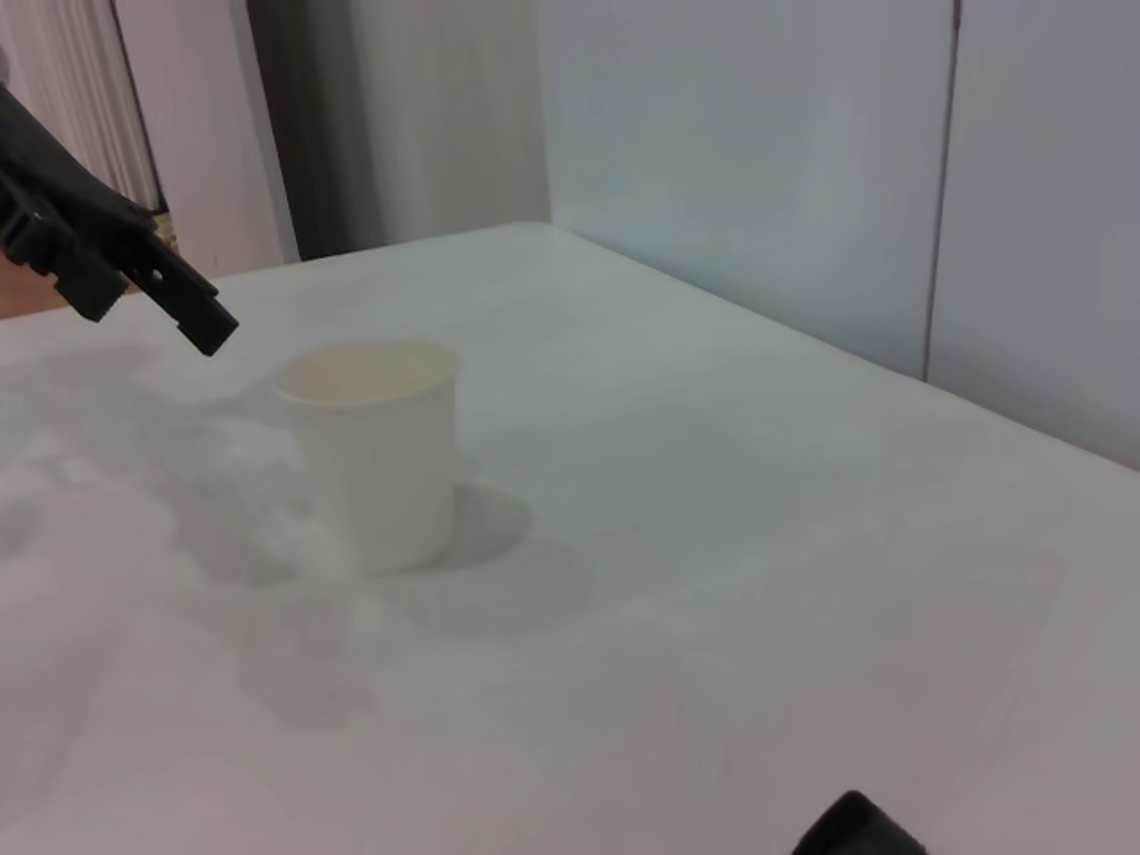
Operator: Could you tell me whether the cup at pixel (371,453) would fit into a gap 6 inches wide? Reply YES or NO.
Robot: YES
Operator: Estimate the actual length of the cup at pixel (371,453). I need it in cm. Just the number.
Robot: 10
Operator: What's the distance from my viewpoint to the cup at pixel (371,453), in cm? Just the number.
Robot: 41
